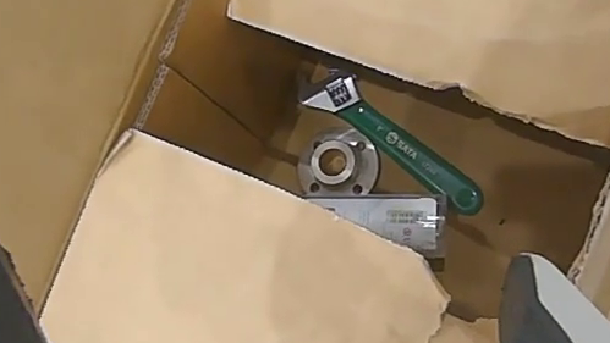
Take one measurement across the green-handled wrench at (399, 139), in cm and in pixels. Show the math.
Real span ≈ 13.4 cm
Opposite edges: (319, 84), (484, 197)
Span in pixels = √((484 − 319)² + (197 − 84)²) = 200 px
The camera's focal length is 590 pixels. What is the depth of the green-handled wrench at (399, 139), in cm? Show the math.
Distance = focal length × real span ÷ span in pixels = 590 × 13.4 ÷ 200 = 39.5 cm
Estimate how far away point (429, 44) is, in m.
0.264
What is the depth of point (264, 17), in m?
0.294
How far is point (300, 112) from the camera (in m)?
0.413
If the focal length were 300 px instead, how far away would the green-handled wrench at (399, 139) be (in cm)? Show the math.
Distance = focal length × real span ÷ span in pixels = 300 × 13.4 ÷ 200 = 20.1 cm
